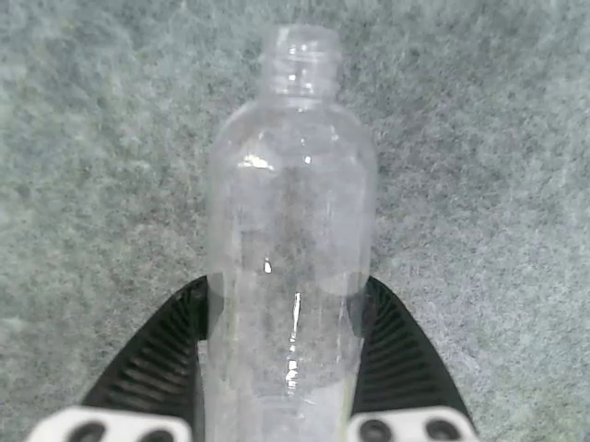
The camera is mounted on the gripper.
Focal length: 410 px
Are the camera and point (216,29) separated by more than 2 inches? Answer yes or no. yes
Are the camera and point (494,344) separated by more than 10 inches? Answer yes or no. no
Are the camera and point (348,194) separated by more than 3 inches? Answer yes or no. yes
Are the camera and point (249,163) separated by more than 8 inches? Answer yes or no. no
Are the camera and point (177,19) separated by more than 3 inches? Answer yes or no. yes
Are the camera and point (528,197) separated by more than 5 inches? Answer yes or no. yes
